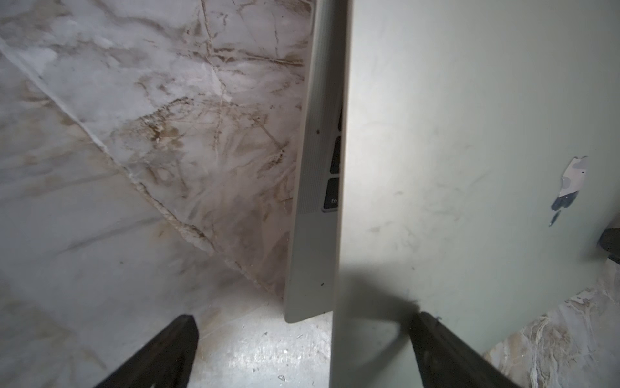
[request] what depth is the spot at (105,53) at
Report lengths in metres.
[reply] 0.155 metres
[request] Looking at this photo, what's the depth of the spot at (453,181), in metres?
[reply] 0.091 metres
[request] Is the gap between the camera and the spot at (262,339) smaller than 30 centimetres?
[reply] yes
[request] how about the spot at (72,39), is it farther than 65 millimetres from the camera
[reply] yes
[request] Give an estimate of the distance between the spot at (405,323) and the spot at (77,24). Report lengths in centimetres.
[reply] 27.0 centimetres
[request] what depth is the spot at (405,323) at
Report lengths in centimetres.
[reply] 10.0 centimetres
